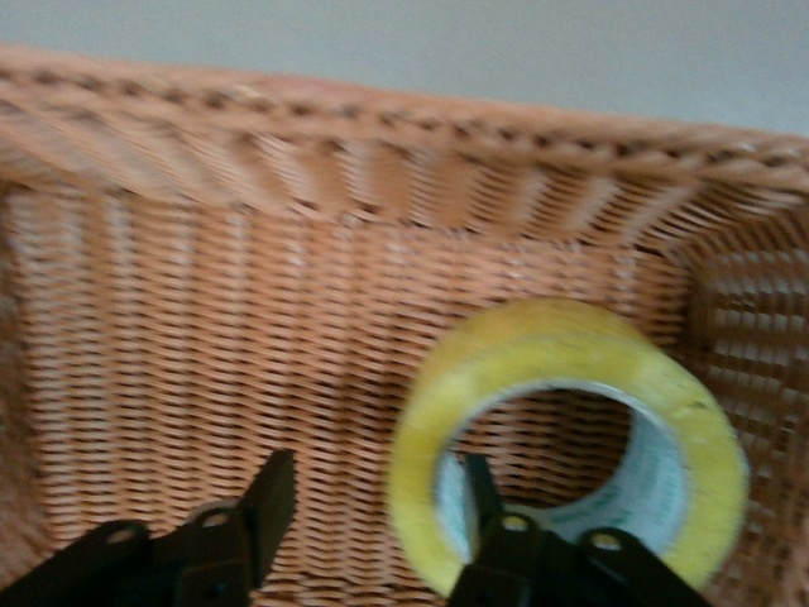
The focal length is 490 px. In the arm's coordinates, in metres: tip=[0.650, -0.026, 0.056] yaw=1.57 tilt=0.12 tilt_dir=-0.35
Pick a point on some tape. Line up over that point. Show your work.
Tape: at (569, 443)
Where the gripper would land: (389, 429)
Offset right in the image ≈ 0.078 m
Offset up in the image ≈ -0.007 m
Image right, in the arm's axes = (cos(yaw), sin(yaw)) = (cos(1.57), sin(1.57)) = (0.001, 1.000)
Image up, in the arm's axes = (-sin(yaw), cos(yaw)) = (-1.000, 0.001)
Move = offset right × image right + offset up × image up = 0.078 × (0.001, 1.000) + (-0.007) × (-1.000, 0.001) = (0.007, 0.078) m
Goal = tip + move = (0.650, -0.026) + (0.007, 0.078) = (0.657, 0.052) m
Length of the move = √(0.007² + 0.078²) = 0.078 m
Already lined up (within 0.02 m)? 0.078 ≥ 0.02, so no
